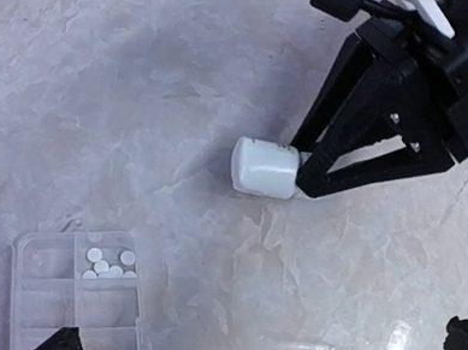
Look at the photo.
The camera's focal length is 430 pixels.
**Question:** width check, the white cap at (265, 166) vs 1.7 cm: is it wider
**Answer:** Yes.

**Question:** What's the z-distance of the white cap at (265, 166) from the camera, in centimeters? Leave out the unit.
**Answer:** 21.6

